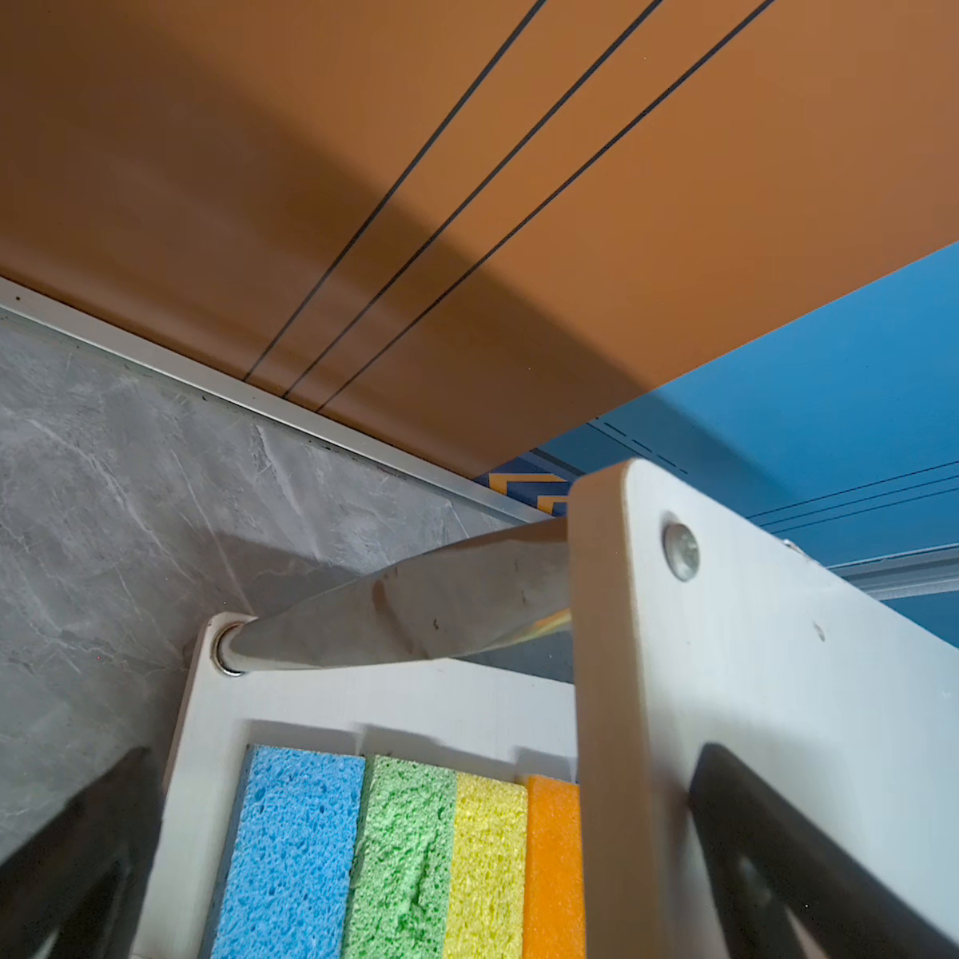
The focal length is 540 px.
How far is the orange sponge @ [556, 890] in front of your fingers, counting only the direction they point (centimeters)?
16.3 cm.
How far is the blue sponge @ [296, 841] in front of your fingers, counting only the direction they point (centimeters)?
12.4 cm.
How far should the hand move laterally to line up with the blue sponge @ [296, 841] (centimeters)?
Left 7.2 cm.
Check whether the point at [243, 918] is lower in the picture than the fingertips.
Yes.
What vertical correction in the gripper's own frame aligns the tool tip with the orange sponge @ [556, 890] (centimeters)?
Down 35.1 cm.
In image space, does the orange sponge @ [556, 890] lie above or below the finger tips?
Below.
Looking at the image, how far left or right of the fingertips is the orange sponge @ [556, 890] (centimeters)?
Right 9.8 cm.
